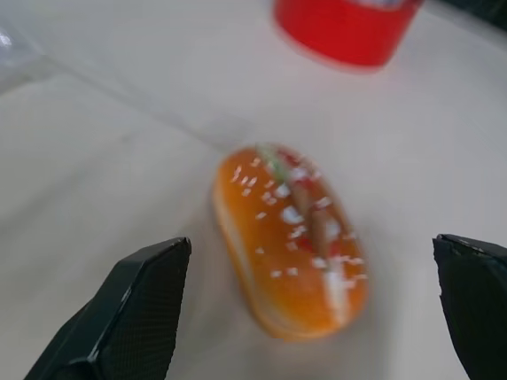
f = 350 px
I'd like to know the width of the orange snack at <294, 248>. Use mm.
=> 46 mm
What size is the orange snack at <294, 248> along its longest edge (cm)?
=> 7.8 cm
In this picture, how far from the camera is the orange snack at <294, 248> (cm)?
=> 12.0 cm
